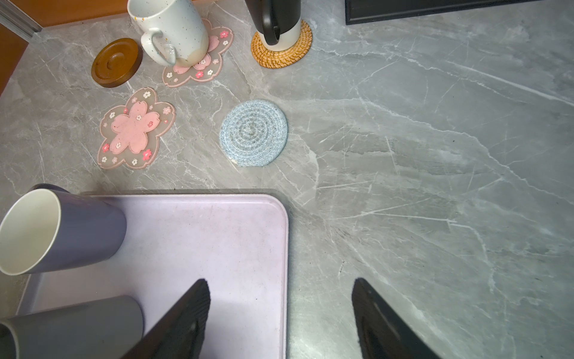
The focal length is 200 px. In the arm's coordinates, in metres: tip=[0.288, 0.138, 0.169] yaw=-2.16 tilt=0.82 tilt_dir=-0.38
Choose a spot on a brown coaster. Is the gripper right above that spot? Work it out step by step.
Brown coaster: pixel (270, 59)
Spot straight below the gripper: (306, 264)
Offset right in the picture ≈ -0.046 m
Offset up in the picture ≈ 0.298 m
Picture right, in the arm's axes = (cos(yaw), sin(yaw)) = (cos(-2.16), sin(-2.16)) = (-0.556, -0.831)
Picture up, in the arm's axes = (-sin(yaw), cos(yaw)) = (0.831, -0.556)
Move = offset right · picture right + offset up · picture up = -0.046 · (-0.556, -0.831) + 0.298 · (0.831, -0.556) = (0.273, -0.127) m
New position = tip + move = (0.288, 0.138) + (0.273, -0.127) = (0.561, 0.011) m
Length of the move = √(0.273² + (-0.127)²) = 0.301 m
Lined up (within 0.02 m)? 0.301 ≥ 0.02, so no
